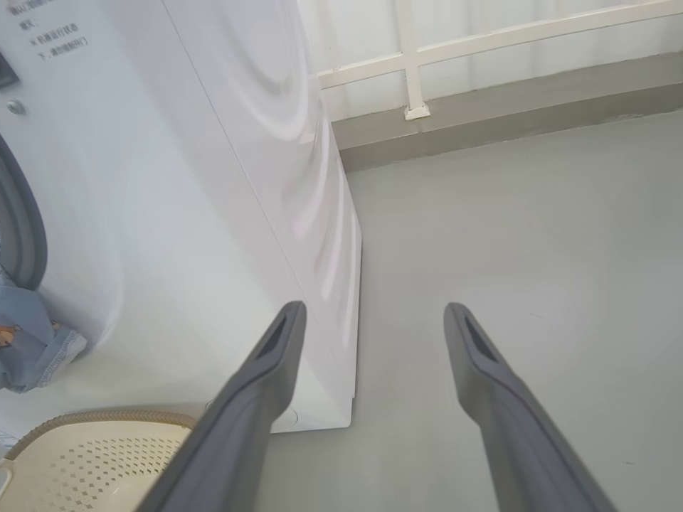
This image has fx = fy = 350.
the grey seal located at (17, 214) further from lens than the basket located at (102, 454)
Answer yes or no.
no
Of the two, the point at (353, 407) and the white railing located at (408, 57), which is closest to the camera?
the point at (353, 407)
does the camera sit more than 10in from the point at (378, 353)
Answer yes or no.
yes
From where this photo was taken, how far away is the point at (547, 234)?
66.6cm
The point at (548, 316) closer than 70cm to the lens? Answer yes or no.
yes
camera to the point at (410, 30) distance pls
97.8cm
